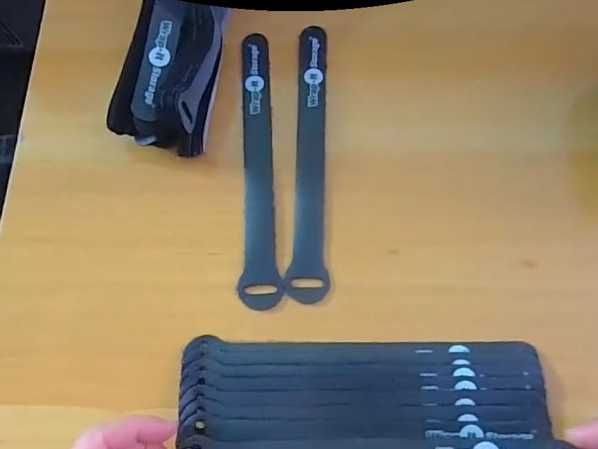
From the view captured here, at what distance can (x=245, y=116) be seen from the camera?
0.355m

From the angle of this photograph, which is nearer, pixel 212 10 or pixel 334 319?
pixel 334 319

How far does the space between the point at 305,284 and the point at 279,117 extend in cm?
12.4

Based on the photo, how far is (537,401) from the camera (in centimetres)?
26.8

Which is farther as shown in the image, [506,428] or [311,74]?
[311,74]

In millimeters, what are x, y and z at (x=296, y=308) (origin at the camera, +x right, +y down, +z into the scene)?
(-1, 51, 300)

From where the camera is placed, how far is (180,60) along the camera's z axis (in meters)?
0.324

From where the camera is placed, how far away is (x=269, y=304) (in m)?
0.303

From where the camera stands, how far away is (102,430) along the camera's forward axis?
0.766 ft

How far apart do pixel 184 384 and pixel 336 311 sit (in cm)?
9.7

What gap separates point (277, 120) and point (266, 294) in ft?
0.414

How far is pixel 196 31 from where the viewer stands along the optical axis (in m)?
0.334

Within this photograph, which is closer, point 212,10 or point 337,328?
point 337,328

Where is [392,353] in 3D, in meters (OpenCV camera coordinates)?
(0.053, 0.074, 0.283)

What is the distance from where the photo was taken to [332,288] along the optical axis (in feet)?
0.990

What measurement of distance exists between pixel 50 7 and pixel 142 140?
7.06 inches

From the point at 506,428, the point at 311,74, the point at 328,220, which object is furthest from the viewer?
the point at 311,74

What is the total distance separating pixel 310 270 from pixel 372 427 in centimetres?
9.6

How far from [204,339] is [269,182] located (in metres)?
0.111

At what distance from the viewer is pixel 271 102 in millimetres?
358

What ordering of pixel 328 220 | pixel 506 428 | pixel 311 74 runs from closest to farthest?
pixel 506 428 → pixel 328 220 → pixel 311 74

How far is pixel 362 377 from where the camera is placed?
27.9 centimetres

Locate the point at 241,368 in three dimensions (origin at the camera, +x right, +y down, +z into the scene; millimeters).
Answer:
(-33, 83, 286)
